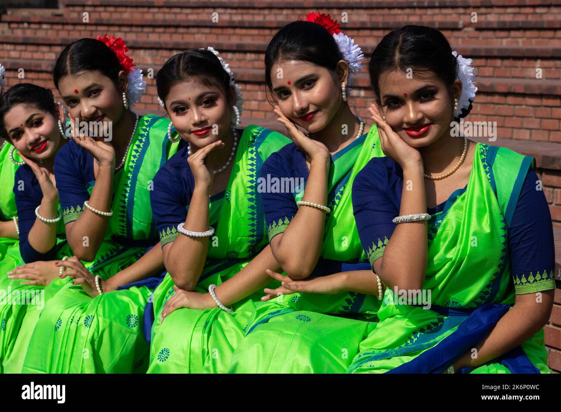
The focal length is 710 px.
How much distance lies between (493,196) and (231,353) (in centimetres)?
117

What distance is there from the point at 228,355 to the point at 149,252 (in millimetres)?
831

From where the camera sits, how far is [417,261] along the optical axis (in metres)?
2.34

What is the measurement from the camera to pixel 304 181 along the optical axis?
112 inches

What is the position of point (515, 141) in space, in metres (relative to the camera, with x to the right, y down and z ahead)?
(1.61, -0.44, 4.86)

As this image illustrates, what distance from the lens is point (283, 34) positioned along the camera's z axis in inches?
112

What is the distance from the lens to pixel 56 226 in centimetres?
371

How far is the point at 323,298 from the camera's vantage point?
9.21 feet

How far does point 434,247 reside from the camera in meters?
2.42

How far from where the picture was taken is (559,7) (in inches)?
251

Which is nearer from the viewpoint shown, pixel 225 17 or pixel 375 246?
pixel 375 246

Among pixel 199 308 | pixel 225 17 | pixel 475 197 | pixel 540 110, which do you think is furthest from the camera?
pixel 225 17

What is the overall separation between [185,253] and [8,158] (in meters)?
1.86

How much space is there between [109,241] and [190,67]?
1103mm

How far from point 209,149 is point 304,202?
54 cm

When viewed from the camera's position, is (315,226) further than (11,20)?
No

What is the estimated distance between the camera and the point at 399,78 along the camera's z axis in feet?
7.95

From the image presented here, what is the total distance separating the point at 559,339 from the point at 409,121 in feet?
4.58

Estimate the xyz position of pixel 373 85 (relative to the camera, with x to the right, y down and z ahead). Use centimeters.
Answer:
(34, -44, 260)

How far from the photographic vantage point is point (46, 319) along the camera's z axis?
10.7ft

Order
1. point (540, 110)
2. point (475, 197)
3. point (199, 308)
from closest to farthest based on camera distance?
1. point (475, 197)
2. point (199, 308)
3. point (540, 110)

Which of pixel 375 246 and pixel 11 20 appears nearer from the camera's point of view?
pixel 375 246

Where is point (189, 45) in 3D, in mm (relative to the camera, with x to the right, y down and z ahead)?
(-932, -1649, 7312)
